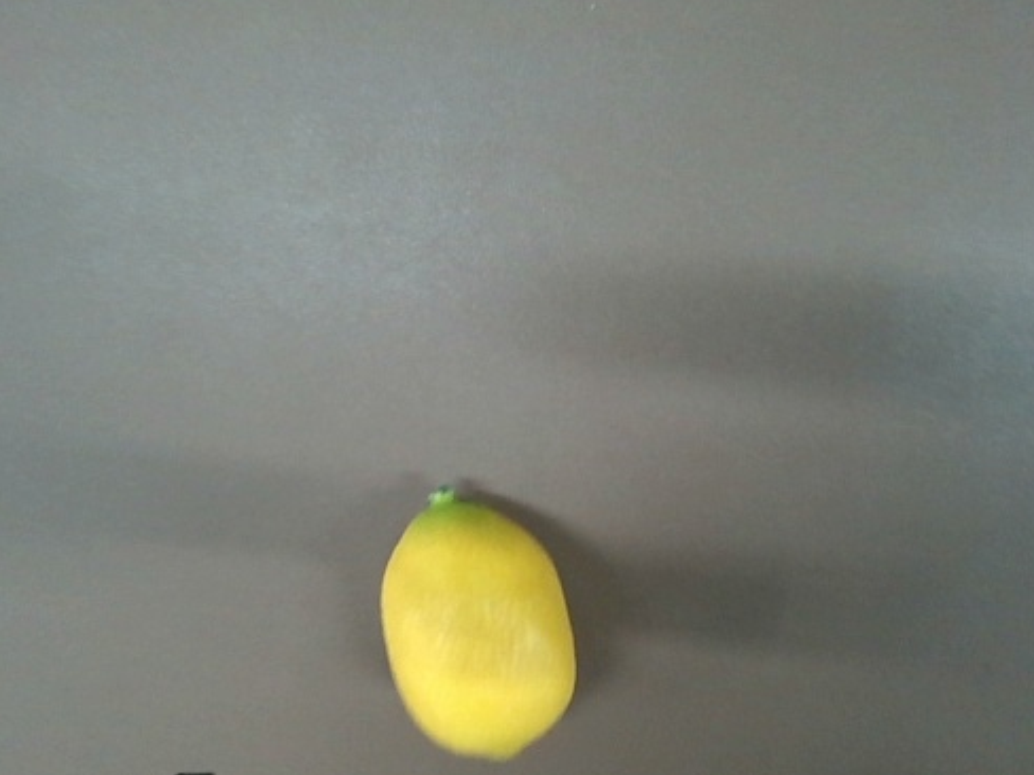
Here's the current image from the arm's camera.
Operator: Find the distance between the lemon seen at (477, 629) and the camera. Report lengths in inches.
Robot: 10.1 in
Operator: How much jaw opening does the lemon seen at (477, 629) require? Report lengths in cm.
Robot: 6.1 cm
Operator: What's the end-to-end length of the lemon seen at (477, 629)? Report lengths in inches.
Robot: 3.7 in
